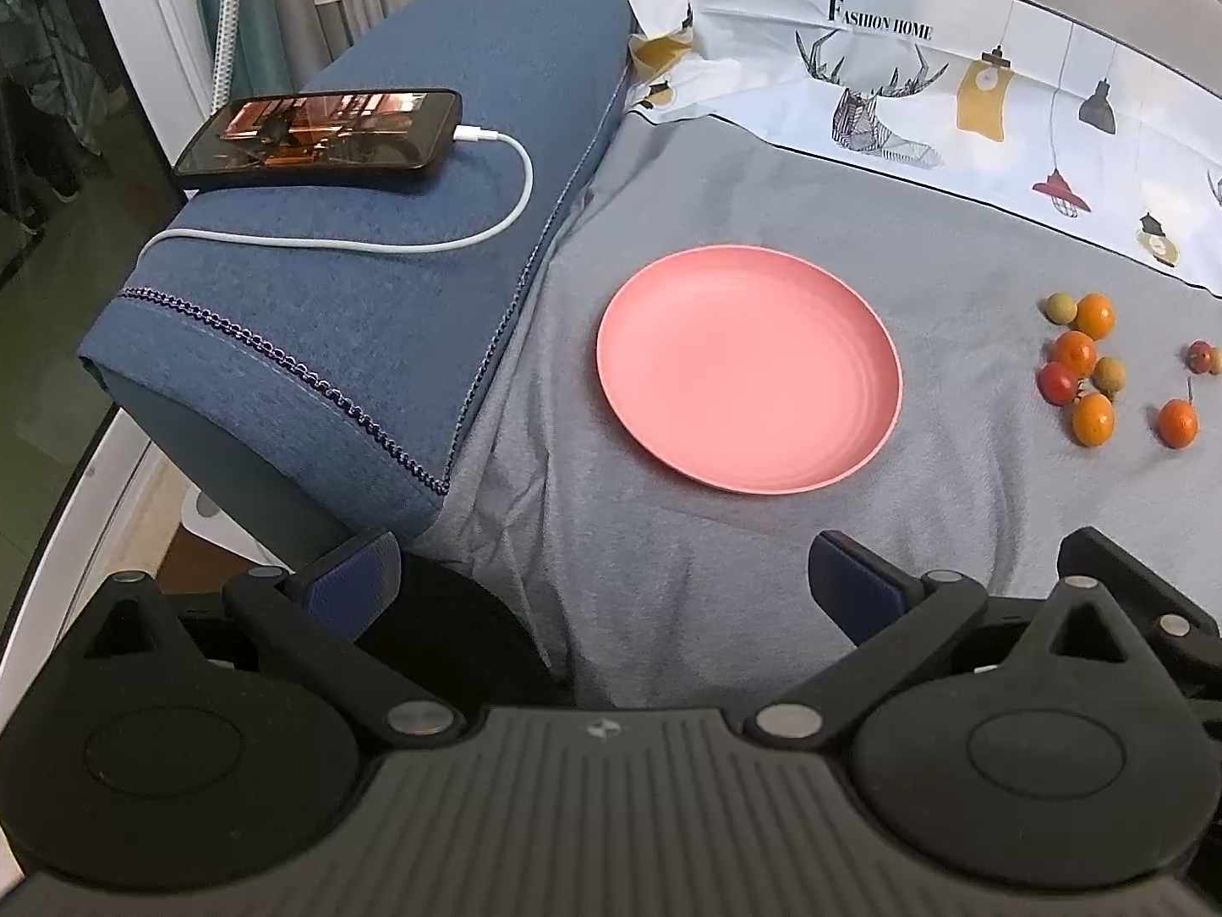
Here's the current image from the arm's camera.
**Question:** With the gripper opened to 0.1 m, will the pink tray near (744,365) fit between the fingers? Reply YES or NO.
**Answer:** NO

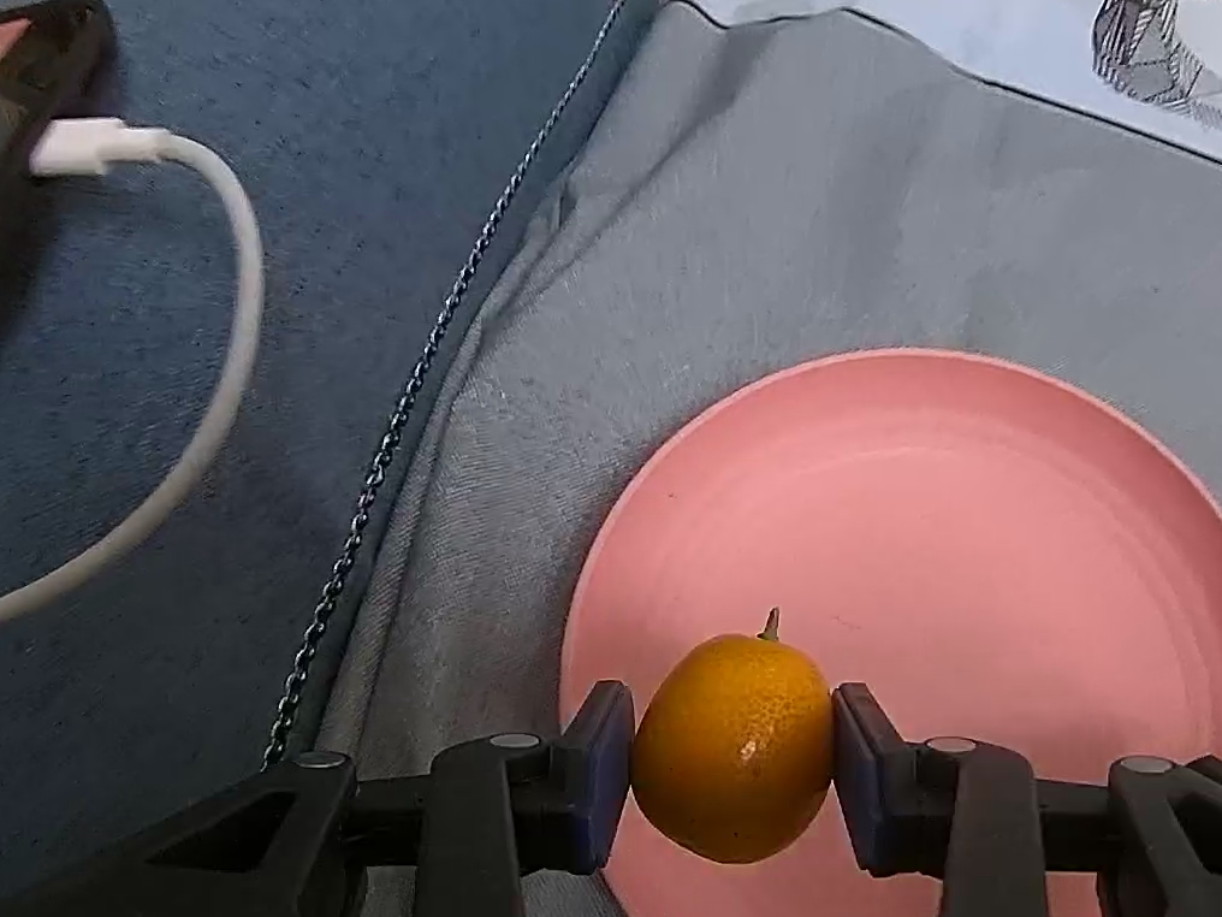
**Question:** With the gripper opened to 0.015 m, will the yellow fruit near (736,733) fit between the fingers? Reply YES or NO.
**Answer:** NO

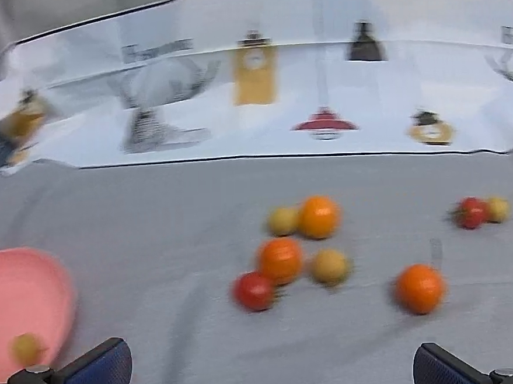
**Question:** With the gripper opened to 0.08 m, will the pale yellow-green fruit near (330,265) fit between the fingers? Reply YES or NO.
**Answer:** YES

